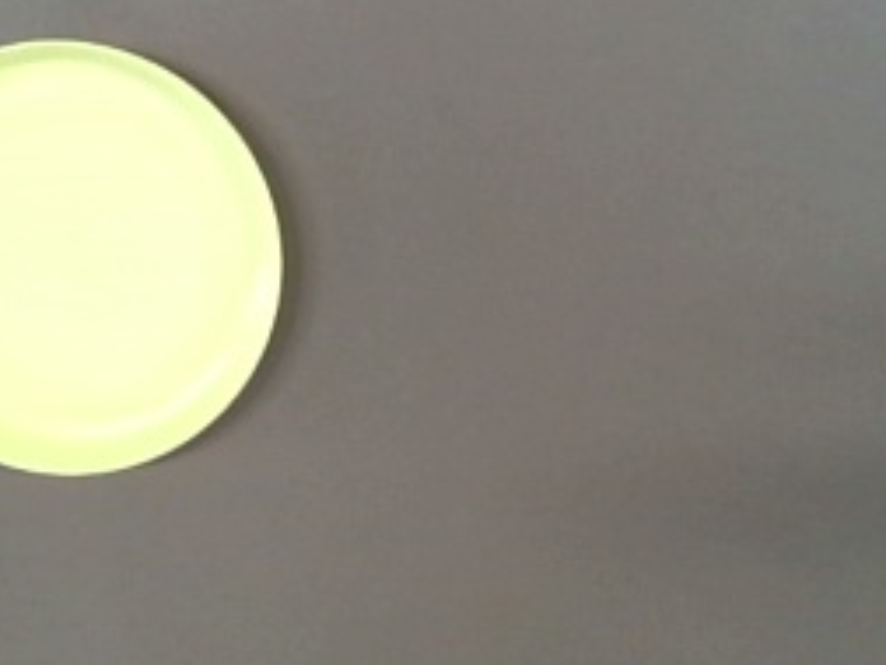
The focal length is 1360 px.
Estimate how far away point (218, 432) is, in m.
0.59
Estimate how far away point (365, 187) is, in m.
0.57
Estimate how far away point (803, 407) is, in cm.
57.1
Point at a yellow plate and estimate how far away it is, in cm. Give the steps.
Location: (57, 222)
Opposite edges: (64, 43), (64, 474)
Span in pixels = 474 - 43 = 431 px
Physical span ~ 18.3 cm
Distance from the camera = focal length * physical span / span in pixels = 1360 * 18.3 / 431 = 57.7 cm
